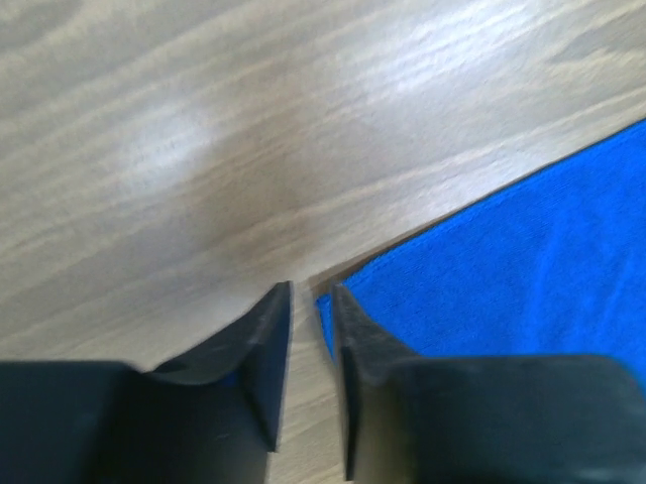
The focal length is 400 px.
### Please report the distance between the lens and pixel [580, 464]. No need to be exact. Answer in a sentence.
The distance between the lens and pixel [580, 464] is 3 cm.

### depth of pixel [339, 114]
No need to be exact. Answer in a sentence.
The range from the camera to pixel [339, 114] is 17 cm.

### How far does the camera sit from pixel [240, 124]? No need to be exact. Answer in a sentence.
Pixel [240, 124] has a depth from the camera of 16 cm.

### Figure out whether pixel [204, 354] or pixel [61, 197] is nearer the camera. Answer in a sentence.
Of pixel [61, 197] and pixel [204, 354], the camera is closer to pixel [204, 354].

### Measure pixel [75, 296] to pixel [580, 464], straight line. No need to be exact. Answer in a sentence.
The actual distance between pixel [75, 296] and pixel [580, 464] is close to 19 cm.

### Checking: how far is pixel [75, 296] from my camera right now? No need to be exact. Answer in a sentence.
From the look of it, pixel [75, 296] is 17 cm from the camera.

### Find the depth of pixel [514, 24]. No need to be exact. Answer in a sentence.
From where the picture was taken, pixel [514, 24] is about 17 cm away.

### Give an estimate of the distance between pixel [339, 114] and pixel [514, 24]. No need to be exact. Answer in a sentence.
The vector from pixel [339, 114] to pixel [514, 24] has a length of 9 cm.

